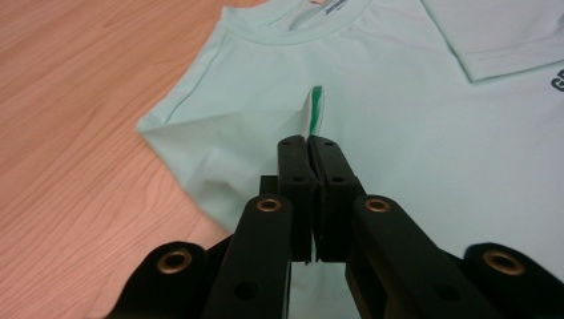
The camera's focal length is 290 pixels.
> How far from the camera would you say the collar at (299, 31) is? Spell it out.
twenty centimetres
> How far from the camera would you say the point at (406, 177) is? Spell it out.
sixteen centimetres
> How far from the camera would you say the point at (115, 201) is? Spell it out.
sixteen centimetres
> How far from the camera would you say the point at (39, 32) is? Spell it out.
twenty-two centimetres
